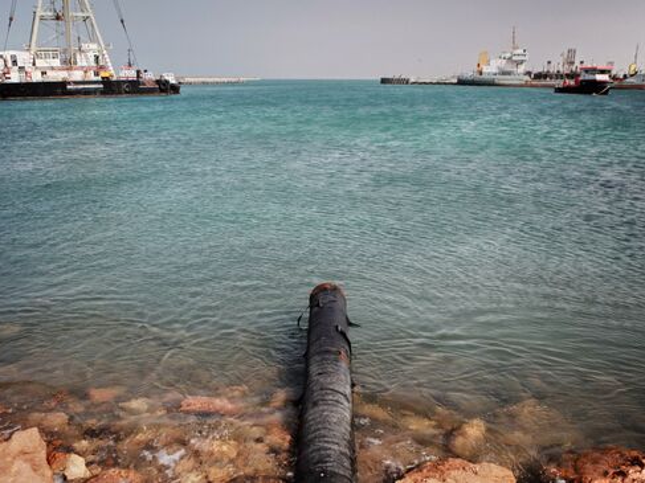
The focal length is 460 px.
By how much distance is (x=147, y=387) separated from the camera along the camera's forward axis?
6.48m

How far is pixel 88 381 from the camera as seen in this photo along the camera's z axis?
6.58 metres

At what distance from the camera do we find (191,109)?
6795 centimetres

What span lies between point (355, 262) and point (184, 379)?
17.9 ft

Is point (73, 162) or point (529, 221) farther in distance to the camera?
point (73, 162)

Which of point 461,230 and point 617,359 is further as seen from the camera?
point 461,230

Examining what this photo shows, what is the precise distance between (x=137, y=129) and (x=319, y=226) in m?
33.9

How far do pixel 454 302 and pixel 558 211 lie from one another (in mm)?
8225

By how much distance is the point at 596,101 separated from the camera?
74.4 meters

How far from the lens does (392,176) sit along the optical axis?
21018mm

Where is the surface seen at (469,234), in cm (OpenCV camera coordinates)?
(415, -19, 1303)

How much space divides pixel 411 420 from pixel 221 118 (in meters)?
51.6

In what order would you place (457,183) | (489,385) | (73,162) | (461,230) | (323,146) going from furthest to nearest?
(323,146), (73,162), (457,183), (461,230), (489,385)

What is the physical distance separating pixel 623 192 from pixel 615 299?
10276mm

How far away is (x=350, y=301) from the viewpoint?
30.1ft

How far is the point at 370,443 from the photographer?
5356 millimetres

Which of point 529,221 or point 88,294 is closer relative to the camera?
point 88,294

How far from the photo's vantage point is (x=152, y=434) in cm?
544

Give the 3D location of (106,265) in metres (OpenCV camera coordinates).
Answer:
(-5.17, 0.57, 10.89)

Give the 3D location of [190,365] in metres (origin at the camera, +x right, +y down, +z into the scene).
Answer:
(-2.04, 1.91, 7.02)

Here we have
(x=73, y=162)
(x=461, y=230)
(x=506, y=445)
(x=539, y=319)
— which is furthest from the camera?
(x=73, y=162)

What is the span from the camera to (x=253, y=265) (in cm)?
1101

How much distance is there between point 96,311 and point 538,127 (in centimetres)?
3978
